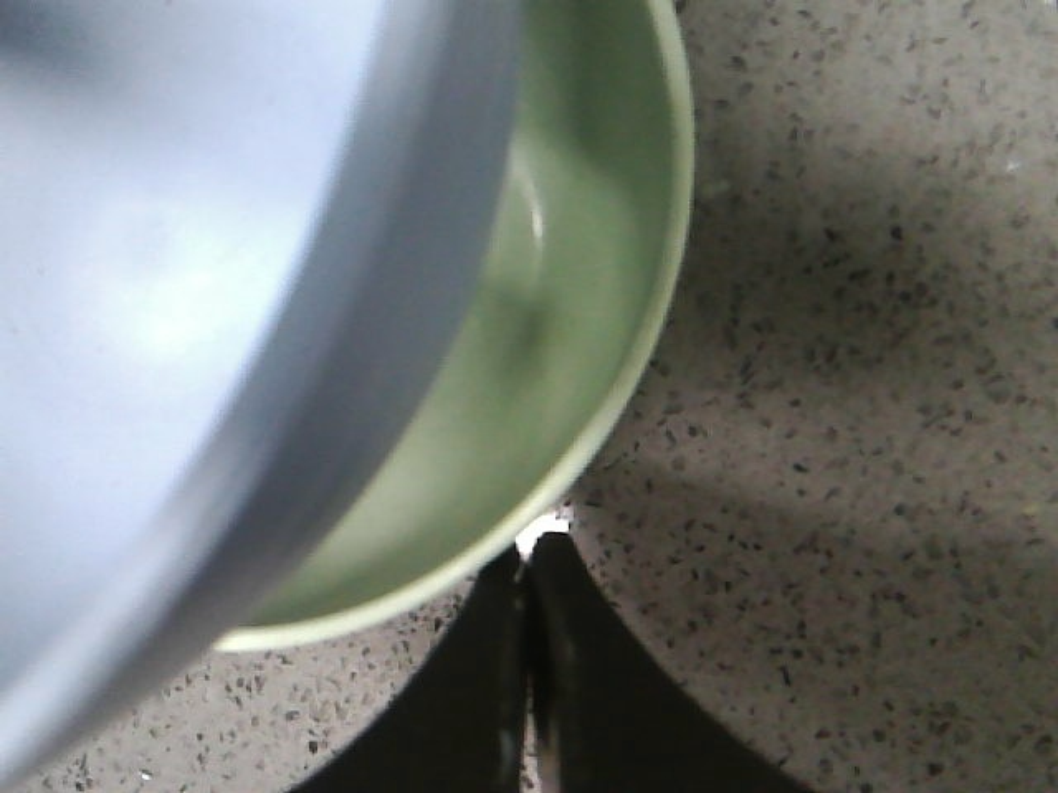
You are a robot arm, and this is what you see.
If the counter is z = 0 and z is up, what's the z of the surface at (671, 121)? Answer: 2.2 in
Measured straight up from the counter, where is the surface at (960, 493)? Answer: 0.0 in
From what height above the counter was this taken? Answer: 6.3 in
